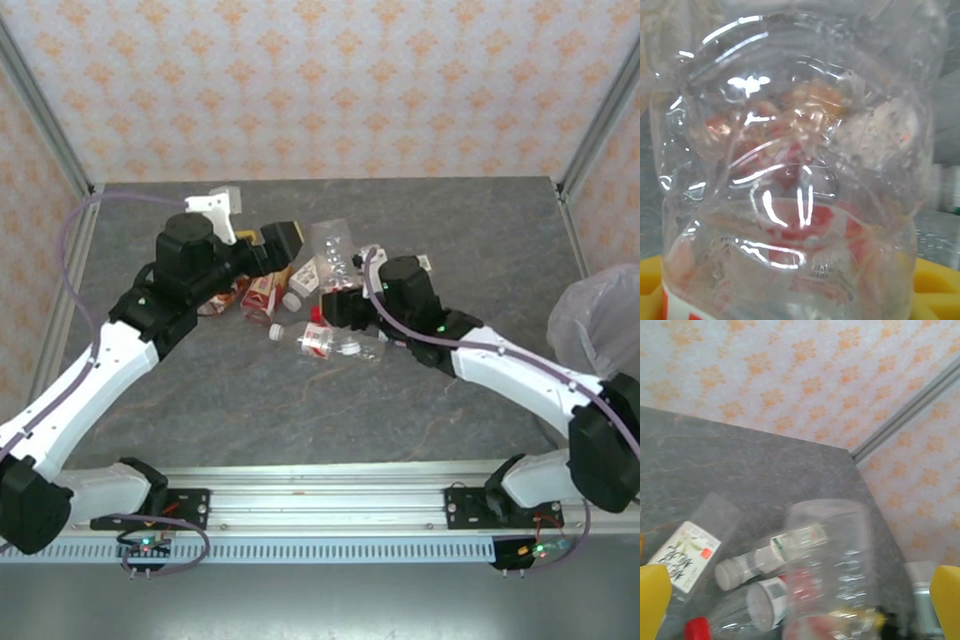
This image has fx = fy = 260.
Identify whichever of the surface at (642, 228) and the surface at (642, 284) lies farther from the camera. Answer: the surface at (642, 228)
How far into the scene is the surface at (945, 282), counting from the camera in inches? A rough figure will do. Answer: 3 in
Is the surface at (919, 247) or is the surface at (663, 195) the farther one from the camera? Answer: the surface at (663, 195)
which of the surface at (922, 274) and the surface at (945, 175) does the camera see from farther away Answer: the surface at (945, 175)
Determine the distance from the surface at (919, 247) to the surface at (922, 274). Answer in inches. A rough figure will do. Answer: 6 in
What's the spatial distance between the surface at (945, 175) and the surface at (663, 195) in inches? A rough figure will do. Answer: 15 in
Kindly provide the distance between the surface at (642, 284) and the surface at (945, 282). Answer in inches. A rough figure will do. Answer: 3 in
